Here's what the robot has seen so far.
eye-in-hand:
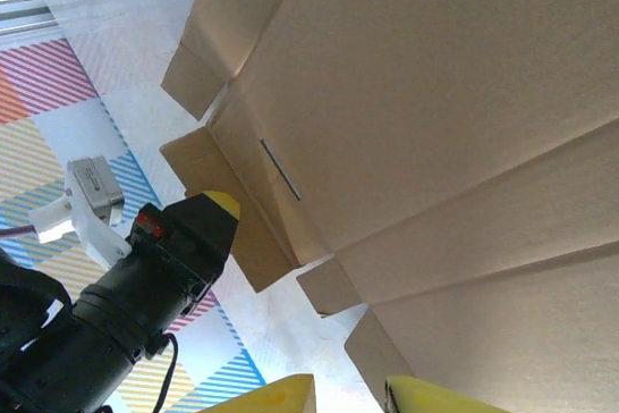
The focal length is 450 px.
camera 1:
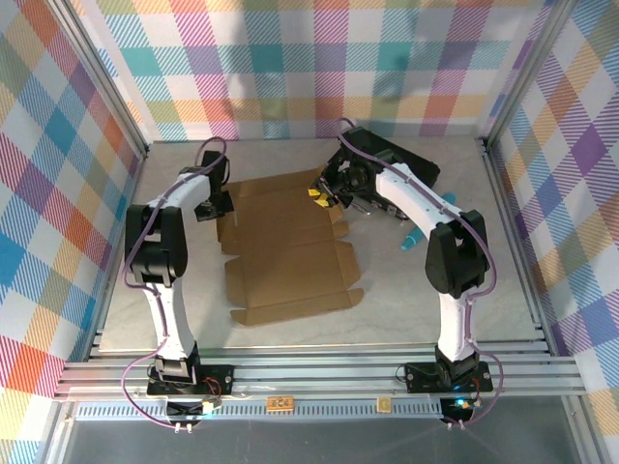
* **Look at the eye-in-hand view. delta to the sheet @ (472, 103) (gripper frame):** Right by 6 cm, up by 3 cm, forward by 16 cm
